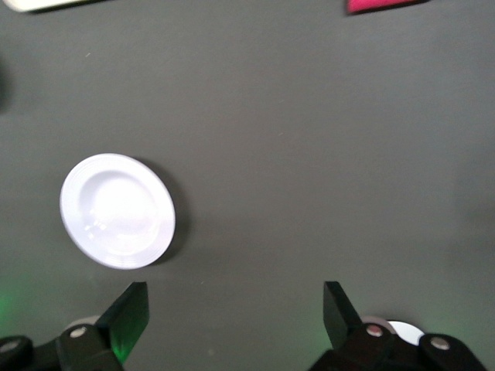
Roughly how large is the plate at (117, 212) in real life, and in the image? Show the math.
True size ≈ 22.1 cm
Opposite edges: (74, 167), (161, 255)
Size in the image = √((161 − 74)² + (255 − 167)²) = 124 px
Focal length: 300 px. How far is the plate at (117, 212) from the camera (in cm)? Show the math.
Distance from the camera = focal length × true size ÷ size in the image = 300 × 22.1 ÷ 124 = 53.5 cm
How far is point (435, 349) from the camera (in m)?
0.093
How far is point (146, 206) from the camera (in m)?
0.547
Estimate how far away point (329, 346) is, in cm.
58.7
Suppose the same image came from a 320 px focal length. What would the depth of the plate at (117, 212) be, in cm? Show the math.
Distance from the camera = focal length × true size ÷ size in the image = 320 × 22.1 ÷ 124 = 57.0 cm
